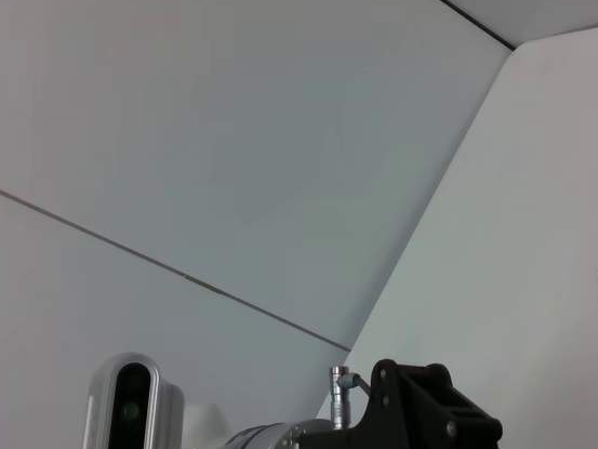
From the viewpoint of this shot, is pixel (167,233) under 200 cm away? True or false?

true

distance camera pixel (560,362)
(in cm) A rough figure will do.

47 cm

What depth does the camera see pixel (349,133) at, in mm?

737 mm

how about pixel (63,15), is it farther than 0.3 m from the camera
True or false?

true

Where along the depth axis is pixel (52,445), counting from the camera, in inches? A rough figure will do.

28 in

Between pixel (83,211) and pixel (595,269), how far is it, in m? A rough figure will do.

0.48 m

